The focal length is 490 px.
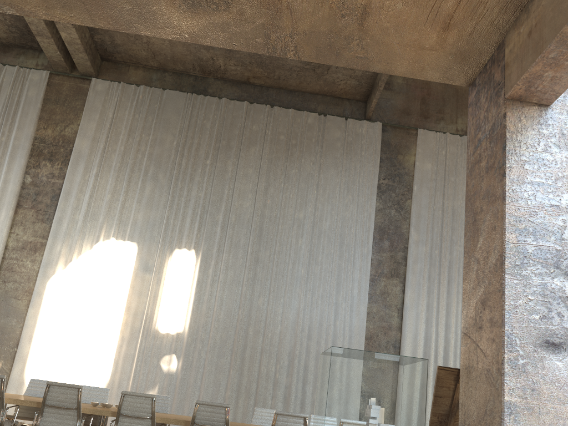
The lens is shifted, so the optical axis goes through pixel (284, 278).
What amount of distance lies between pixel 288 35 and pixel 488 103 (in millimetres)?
1627

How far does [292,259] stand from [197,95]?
511 centimetres

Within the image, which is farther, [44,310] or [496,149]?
[44,310]

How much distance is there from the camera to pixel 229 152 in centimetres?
1244

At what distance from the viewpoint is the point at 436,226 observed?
485 inches

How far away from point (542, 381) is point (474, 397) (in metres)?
0.46

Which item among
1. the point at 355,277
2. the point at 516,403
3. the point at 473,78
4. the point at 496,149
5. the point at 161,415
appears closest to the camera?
the point at 516,403

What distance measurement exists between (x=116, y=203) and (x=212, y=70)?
4.35 m

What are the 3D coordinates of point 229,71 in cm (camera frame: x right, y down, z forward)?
(-143, -544, 1276)

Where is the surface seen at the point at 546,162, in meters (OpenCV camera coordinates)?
(1.79, -0.79, 3.31)

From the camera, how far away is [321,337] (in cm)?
1137

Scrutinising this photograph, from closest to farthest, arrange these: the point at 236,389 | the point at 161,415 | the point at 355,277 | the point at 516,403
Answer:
the point at 516,403, the point at 161,415, the point at 236,389, the point at 355,277

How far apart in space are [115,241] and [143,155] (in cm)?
233

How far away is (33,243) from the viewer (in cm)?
1162

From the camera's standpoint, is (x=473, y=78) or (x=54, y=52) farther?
(x=54, y=52)

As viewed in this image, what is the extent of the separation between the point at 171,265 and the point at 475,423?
9322 millimetres

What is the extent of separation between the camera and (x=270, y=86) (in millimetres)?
13125

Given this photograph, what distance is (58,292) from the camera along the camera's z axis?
37.0 feet

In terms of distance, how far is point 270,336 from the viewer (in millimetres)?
11331

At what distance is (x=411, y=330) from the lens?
1162 cm

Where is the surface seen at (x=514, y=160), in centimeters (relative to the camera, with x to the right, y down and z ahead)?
(156, -80, 330)

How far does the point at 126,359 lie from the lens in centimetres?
1095

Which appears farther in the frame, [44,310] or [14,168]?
[14,168]
